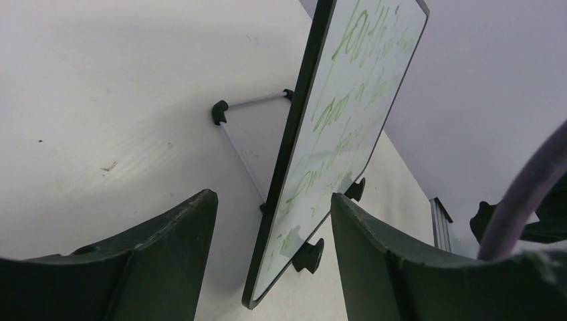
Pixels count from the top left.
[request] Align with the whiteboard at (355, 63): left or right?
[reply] right
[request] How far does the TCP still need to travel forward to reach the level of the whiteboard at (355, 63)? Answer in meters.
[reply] 0.063
